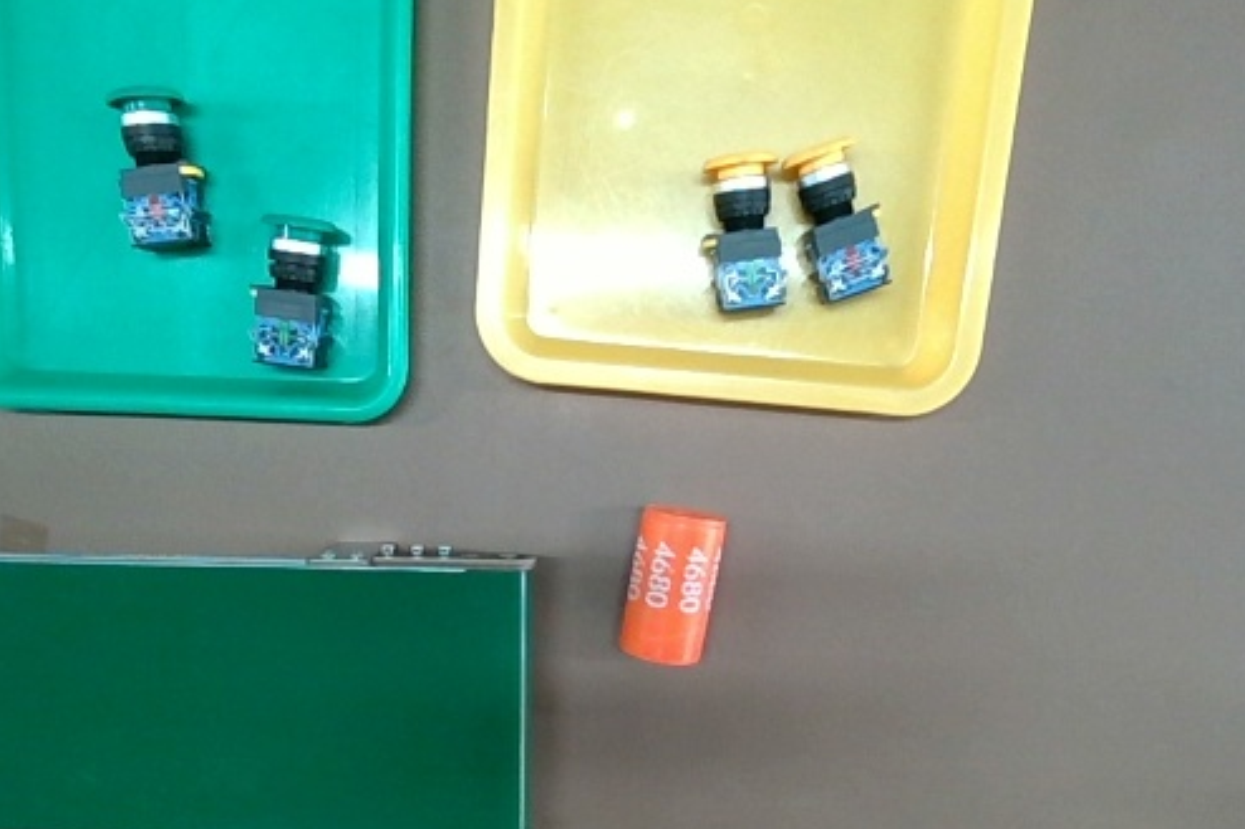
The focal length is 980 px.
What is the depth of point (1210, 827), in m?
0.58
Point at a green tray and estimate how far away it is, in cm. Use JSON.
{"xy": [286, 51], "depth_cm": 51.7}
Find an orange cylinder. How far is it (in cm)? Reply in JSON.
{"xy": [676, 543], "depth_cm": 52.0}
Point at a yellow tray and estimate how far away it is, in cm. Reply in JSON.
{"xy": [638, 66], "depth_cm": 51.3}
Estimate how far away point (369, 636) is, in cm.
50.0
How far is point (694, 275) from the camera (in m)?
0.53
